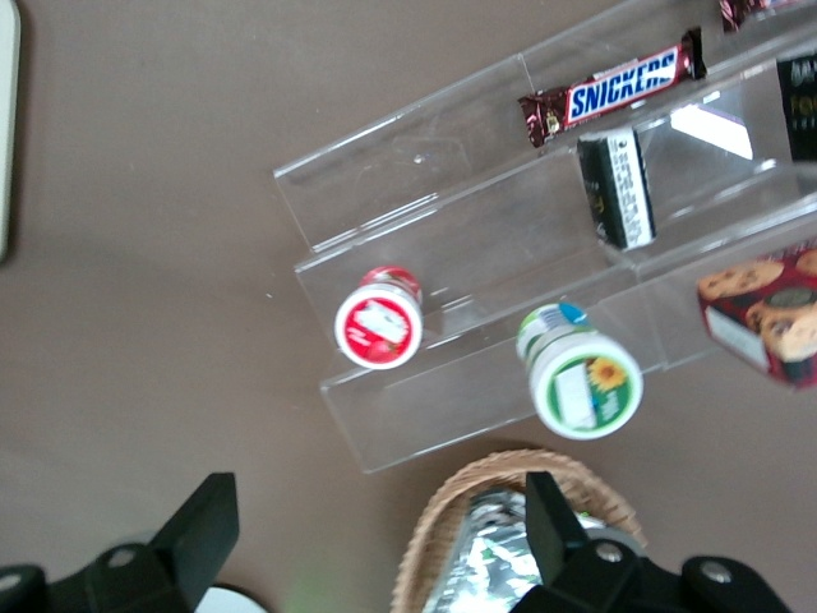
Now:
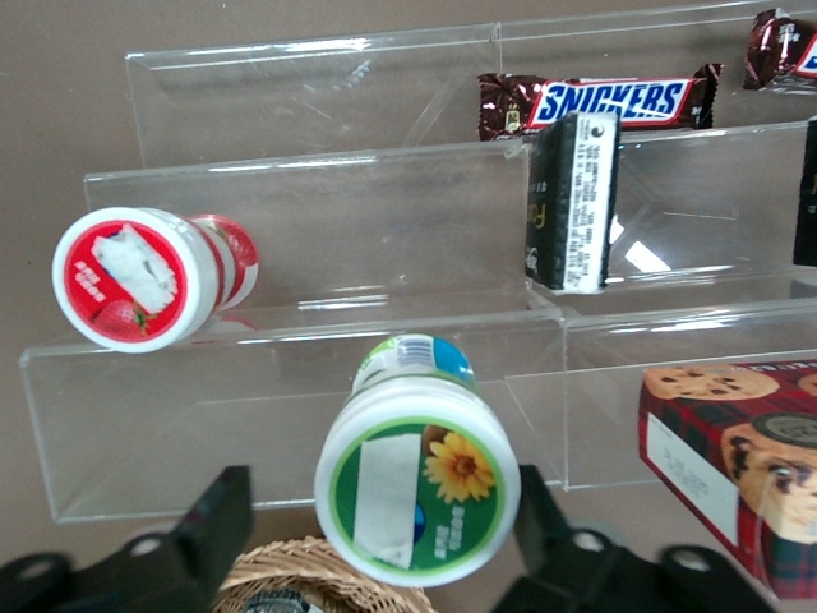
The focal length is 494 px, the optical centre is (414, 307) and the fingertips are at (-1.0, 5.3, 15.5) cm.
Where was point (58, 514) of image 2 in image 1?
[367, 468]
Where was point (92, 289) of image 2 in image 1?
[361, 340]
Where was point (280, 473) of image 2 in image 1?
[488, 410]
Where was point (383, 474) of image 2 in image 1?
[570, 387]
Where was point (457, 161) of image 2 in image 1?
[527, 176]
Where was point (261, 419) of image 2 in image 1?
[464, 383]
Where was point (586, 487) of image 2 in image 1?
[679, 363]
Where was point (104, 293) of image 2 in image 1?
[368, 340]
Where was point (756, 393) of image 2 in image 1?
[768, 280]
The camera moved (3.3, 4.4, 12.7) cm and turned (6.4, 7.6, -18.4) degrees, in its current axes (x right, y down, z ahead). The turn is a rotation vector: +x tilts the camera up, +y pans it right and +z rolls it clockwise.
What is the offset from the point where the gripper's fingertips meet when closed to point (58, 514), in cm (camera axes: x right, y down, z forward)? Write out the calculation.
Match in image 1: (367, 468)
Lens distortion: small
Without the rotation = (367, 468) rotated by (-6.4, -7.6, 18.4) degrees = (235, 500)
Disparity in x = 235 − 58 = 177 px
Pixels from centre = 235 − 414 = -179 px
Depth = (focal length × move right − pixels from centre × move ahead) ÷ disparity = (494 × 3.3 − (-179) × 12.7) ÷ 177 = (1630.2 − (-2273.3)) ÷ 177 = 3903.5 ÷ 177 = 22.1 cm
Right of the camera ≈ -16.2 cm
Down from the camera ≈ 9.3 cm
From the fingertips = (right, down, depth) − fingertips = (-16.2, 9.3, 22.1) − (-1.0, 5.3, 15.5) = (-15.2, 4.0, 6.6) cm
Would the fingertips close on that exact spot? no
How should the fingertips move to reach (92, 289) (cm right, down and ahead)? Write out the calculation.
Match in image 1: (361, 340)
Lens distortion: small
Without the rotation = (361, 340) rotated by (-6.4, -7.6, 18.4) degrees = (276, 367)
Disparity in x = 276 − 92 = 184 px
Pixels from centre = 276 − 414 = -138 px
Depth = (focal length × move right − pixels from centre × move ahead) ÷ disparity = (494 × 3.3 − (-138) × 12.7) ÷ 184 = (1630.2 − (-1752.6)) ÷ 184 = 3382.8 ÷ 184 = 18.4 cm
Right of the camera = (x − centre x) × depth ÷ focal length = (92 − 414) × 18.4 ÷ 494 = -12.0 cm
Down from the camera = (y − centre y) × depth ÷ focal length = (289 − 307) × 18.4 ÷ 494 = -0.7 cm
From the fingertips = (right, down, depth) − fingertips = (-12.0, -0.7, 18.4) − (-1.0, 5.3, 15.5) = (-11.0, -6.0, 2.9) cm
Would the fingertips close on that exact spot? no
